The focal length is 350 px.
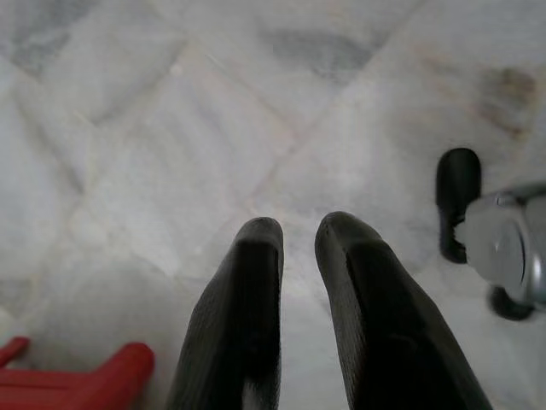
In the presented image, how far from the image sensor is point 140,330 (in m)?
0.759

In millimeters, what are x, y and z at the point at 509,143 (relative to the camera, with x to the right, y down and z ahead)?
(403, -106, 585)

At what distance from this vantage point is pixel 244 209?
67.8cm

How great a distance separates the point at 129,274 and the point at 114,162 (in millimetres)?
239

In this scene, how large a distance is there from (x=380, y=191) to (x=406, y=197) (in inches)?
1.90

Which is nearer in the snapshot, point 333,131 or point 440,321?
point 440,321

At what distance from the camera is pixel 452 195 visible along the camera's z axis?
0.583 metres

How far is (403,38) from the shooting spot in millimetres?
593

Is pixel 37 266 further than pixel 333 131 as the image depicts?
Yes

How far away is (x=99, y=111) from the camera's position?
2.278ft

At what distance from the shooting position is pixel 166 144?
684mm

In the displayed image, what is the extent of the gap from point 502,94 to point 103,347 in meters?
0.960

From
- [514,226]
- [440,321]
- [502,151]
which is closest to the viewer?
[440,321]

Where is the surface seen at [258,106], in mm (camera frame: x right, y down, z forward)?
(-32, -185, 649)

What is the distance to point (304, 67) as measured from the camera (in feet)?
2.055

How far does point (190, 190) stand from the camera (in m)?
0.689

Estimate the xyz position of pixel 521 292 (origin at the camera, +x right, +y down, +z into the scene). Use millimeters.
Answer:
(197, 70, 272)

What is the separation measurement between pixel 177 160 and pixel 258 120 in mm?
181

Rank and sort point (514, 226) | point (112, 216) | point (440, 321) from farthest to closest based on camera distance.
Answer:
point (112, 216)
point (514, 226)
point (440, 321)

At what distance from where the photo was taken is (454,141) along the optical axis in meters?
0.599

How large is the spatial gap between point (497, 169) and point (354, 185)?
0.807 feet

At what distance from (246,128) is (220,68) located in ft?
0.399

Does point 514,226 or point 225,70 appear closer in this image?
point 514,226
